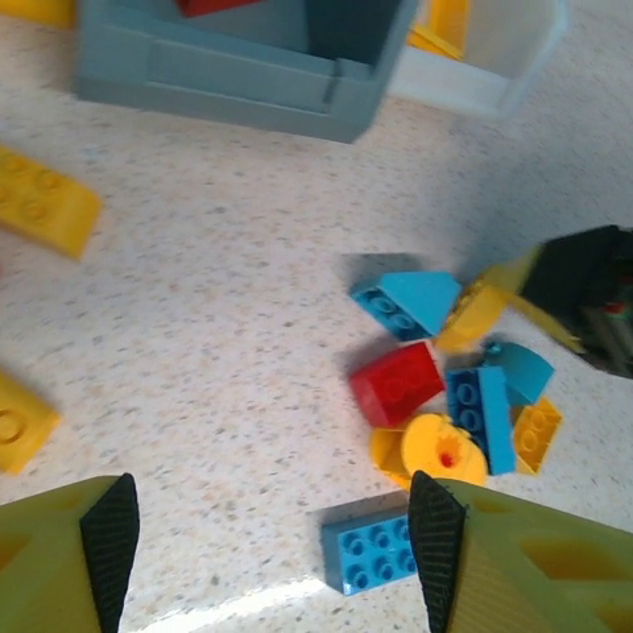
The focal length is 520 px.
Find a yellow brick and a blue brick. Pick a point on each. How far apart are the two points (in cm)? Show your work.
Yellow brick: at (34, 201), depth ≈ 22.7 cm
Blue brick: at (368, 554), depth ≈ 26.7 cm
Gap in the image plane ≈ 23.5 cm
Depth gap = 26.7 - 22.7 = 4.0 cm
Straight-line distance = √(gap in the image plane² + depth gap²) = √(23.5² + 4.0²) = 23.8 cm
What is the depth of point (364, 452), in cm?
29.8
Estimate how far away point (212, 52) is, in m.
0.232
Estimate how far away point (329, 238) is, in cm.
31.2
